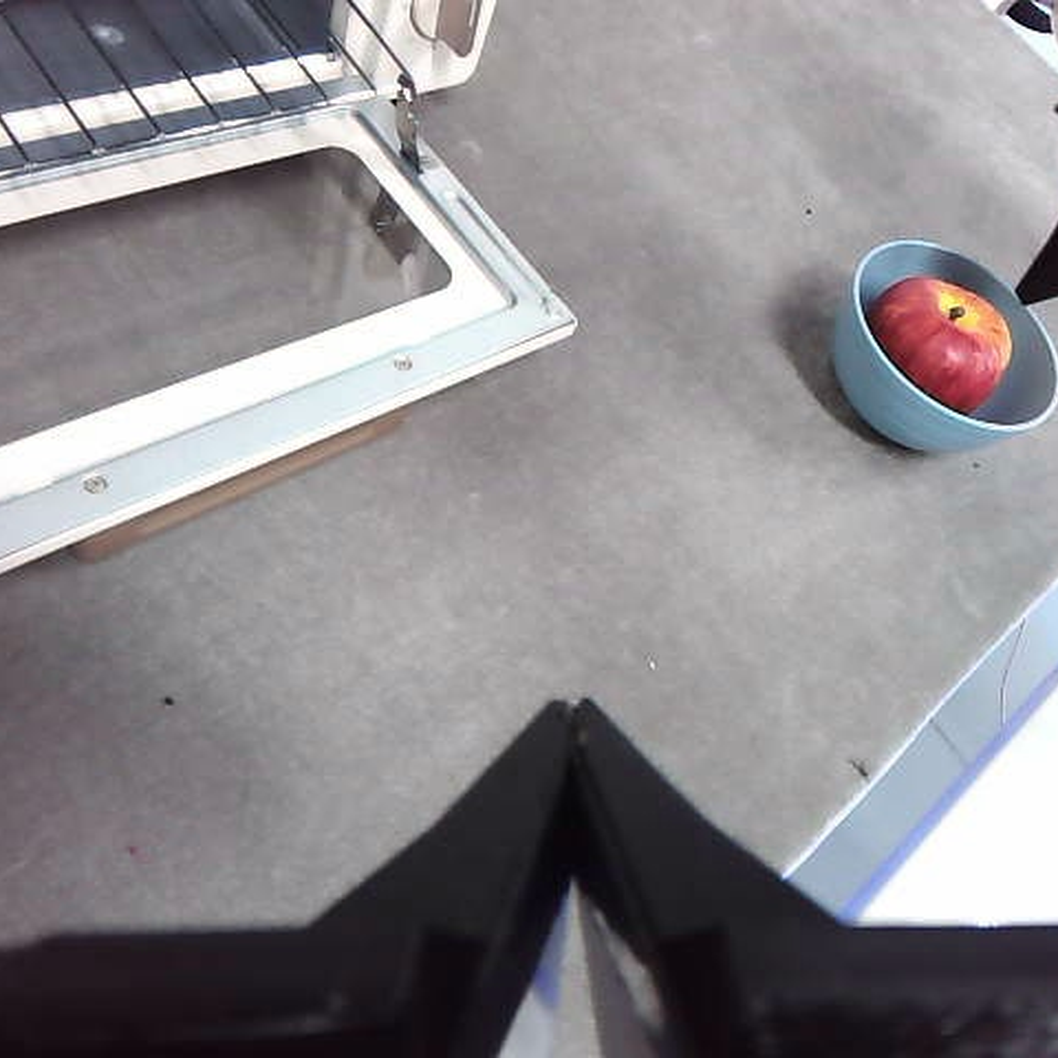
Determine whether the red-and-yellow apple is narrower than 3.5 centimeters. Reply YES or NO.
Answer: NO
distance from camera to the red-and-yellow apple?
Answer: The depth is 49.6 centimeters.
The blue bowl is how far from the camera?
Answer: 49.3 centimeters, roughly.
